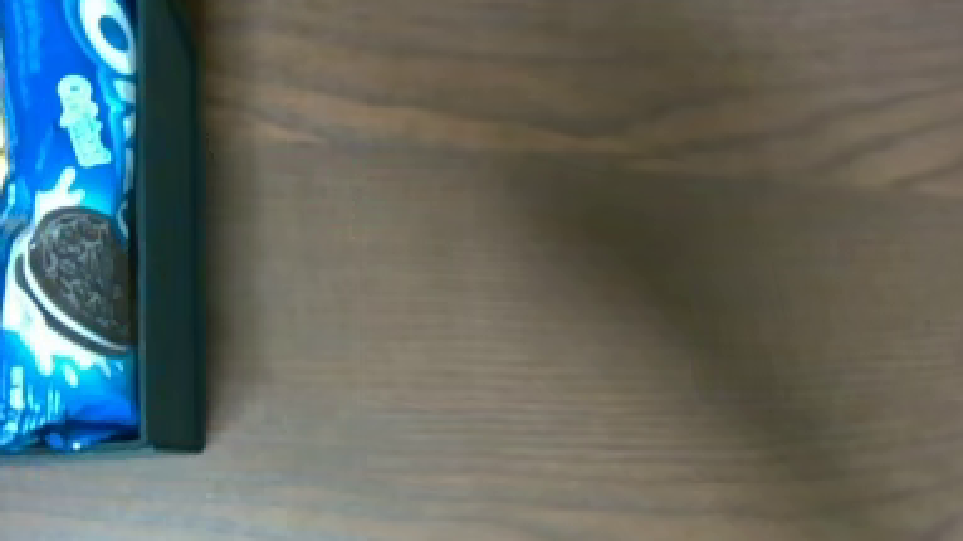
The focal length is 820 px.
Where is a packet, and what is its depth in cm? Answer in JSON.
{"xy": [61, 373], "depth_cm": 24.2}
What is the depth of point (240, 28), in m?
0.368
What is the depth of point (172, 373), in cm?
29.9
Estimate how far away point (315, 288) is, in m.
0.359
